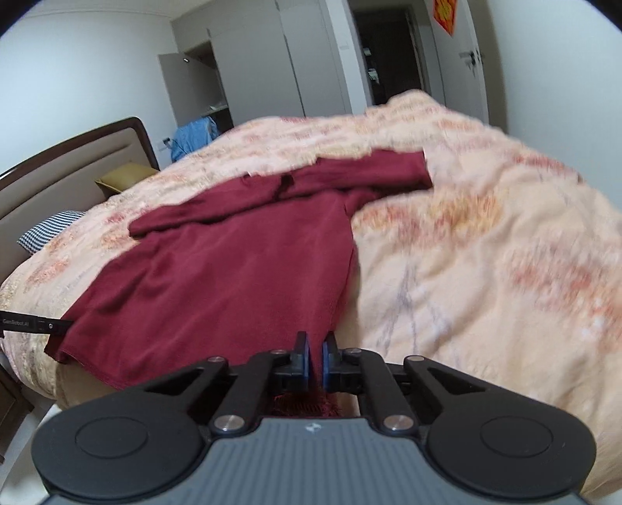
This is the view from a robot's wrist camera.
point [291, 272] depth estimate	214 millimeters
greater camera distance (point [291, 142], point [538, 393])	Point [291, 142]
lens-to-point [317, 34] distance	2165 millimeters
